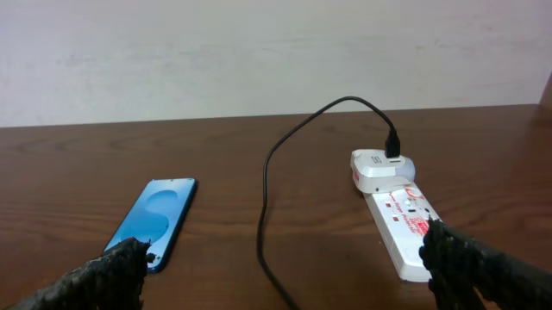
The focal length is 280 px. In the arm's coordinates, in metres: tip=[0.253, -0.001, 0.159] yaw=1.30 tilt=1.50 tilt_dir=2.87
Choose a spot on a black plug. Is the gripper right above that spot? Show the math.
Black plug: at (392, 142)
Where the gripper would land: below the picture
Gap right in the picture ~ 0.141 m
Gap up in the picture ~ 0.240 m
Picture right, in the arm's axes = (cos(yaw), sin(yaw)) = (cos(1.30), sin(1.30)) = (0.267, 0.964)
Picture up, in the arm's axes = (-sin(yaw), cos(yaw)) = (-0.964, 0.267)
Move = gap right * picture right + gap up * picture up = 0.141 * (0.267, 0.964) + 0.240 * (-0.964, 0.267) = (-0.194, 0.200) m
Goal = tip + move = (0.253, -0.001) + (-0.194, 0.200) = (0.059, 0.199) m
Length of the move = sqrt((-0.194)**2 + 0.200**2) = 0.279 m
Lined up (within 0.02 m)? 0.279 >= 0.02, so no
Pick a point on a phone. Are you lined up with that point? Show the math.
Phone: at (152, 222)
Where the gripper would land: below the picture
Gap right in the picture ~ -0.151 m
Gap up in the picture ~ 0.184 m
Picture right, in the arm's axes = (cos(yaw), sin(yaw)) = (cos(1.30), sin(1.30)) = (0.267, 0.964)
Picture up, in the arm's axes = (-sin(yaw), cos(yaw)) = (-0.964, 0.267)
Move = gap right * picture right + gap up * picture up = -0.151 * (0.267, 0.964) + 0.184 * (-0.964, 0.267) = (-0.218, -0.096) m
Goal = tip + move = (0.253, -0.001) + (-0.218, -0.096) = (0.035, -0.097) m
Length of the move = sqrt((-0.218)**2 + (-0.096)**2) = 0.238 m
Lined up (within 0.02 m)? 0.238 >= 0.02, so no
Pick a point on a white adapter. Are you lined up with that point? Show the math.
White adapter: at (401, 210)
Where the gripper would land: below the picture
Gap right in the picture ~ 0.139 m
Gap up in the picture ~ 0.180 m
Picture right, in the arm's axes = (cos(yaw), sin(yaw)) = (cos(1.30), sin(1.30)) = (0.267, 0.964)
Picture up, in the arm's axes = (-sin(yaw), cos(yaw)) = (-0.964, 0.267)
Move = gap right * picture right + gap up * picture up = 0.139 * (0.267, 0.964) + 0.180 * (-0.964, 0.267) = (-0.136, 0.182) m
Goal = tip + move = (0.253, -0.001) + (-0.136, 0.182) = (0.117, 0.181) m
Length of the move = sqrt((-0.136)**2 + 0.182**2) = 0.227 m
Lined up (within 0.02 m)? 0.227 >= 0.02, so no
